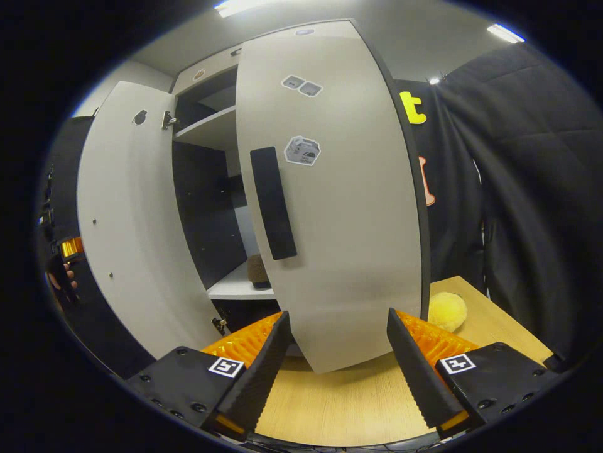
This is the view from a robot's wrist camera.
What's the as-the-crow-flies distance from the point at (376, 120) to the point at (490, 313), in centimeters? 73.8
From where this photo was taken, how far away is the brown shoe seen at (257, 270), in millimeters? 417
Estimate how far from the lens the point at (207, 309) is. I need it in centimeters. 42.3
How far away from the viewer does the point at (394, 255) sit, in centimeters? 28.5
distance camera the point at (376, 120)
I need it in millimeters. 247
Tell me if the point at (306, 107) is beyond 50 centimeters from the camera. no
